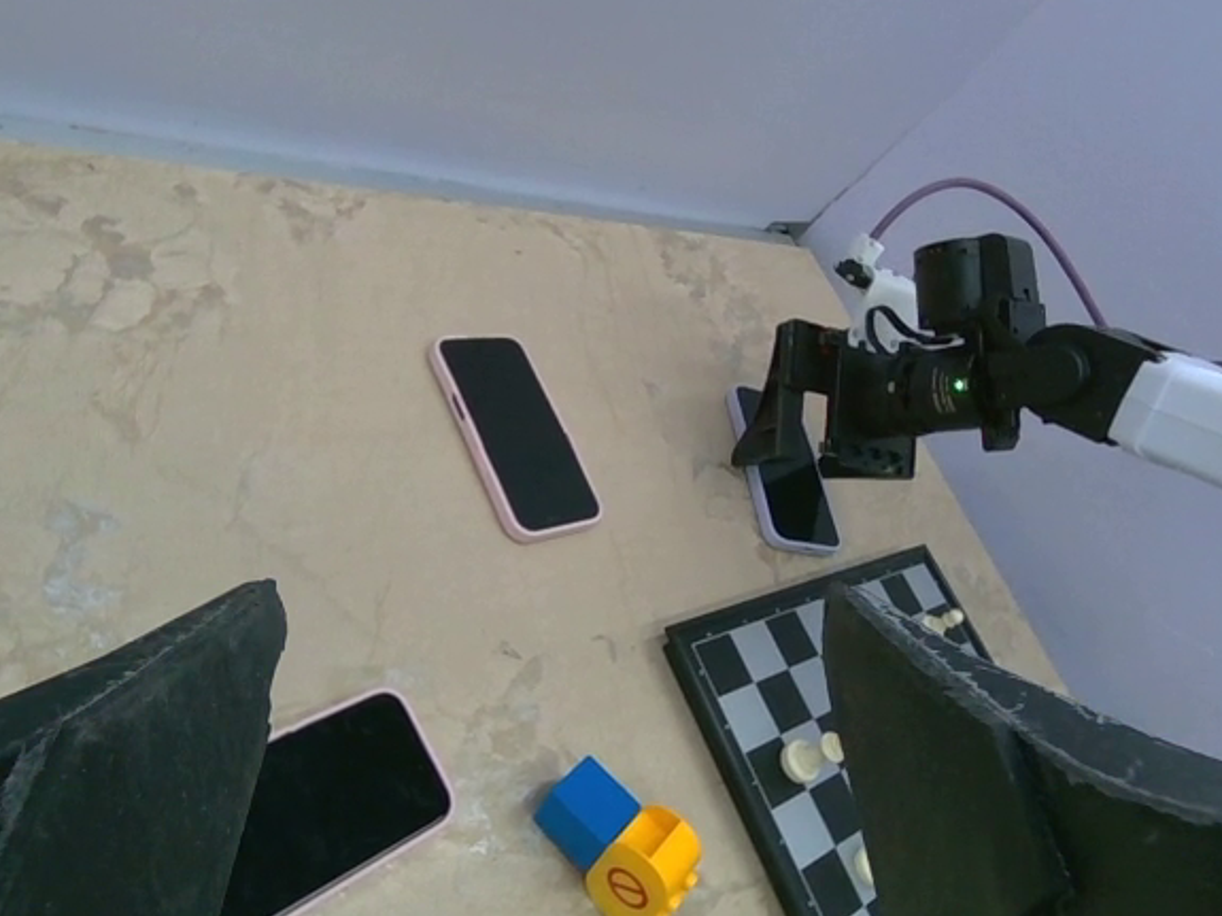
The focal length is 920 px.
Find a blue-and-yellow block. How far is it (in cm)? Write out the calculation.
Position in the image: (628, 842)
Opposite edges: (551, 793), (682, 898)
Span in the image = √((682 - 551)² + (898 - 793)²) = 168 px
Physical span ≈ 8.0 cm
Depth = focal length · physical span / span in the image = 920 · 8.0 / 168 = 43.8 cm
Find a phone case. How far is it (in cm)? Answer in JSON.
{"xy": [521, 534], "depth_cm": 55.9}
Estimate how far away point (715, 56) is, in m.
0.729
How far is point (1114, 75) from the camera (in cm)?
79.2
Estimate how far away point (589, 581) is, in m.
0.578
